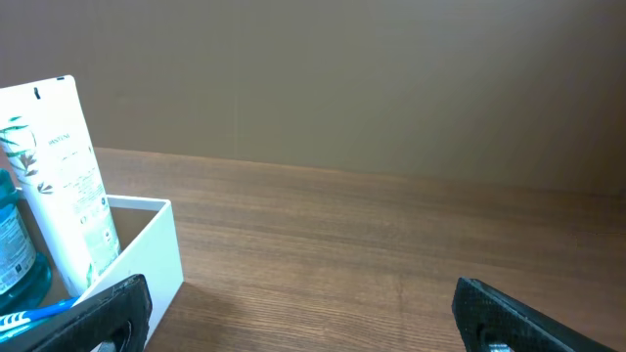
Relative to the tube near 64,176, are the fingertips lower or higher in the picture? The fingertips are lower in the picture.
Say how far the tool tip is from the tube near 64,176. The gap is 23.4 cm.
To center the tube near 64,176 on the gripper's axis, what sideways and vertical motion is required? Go 18.5 cm to the left and 2.7 cm down.
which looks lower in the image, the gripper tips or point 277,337 Point 277,337 is lower in the image.
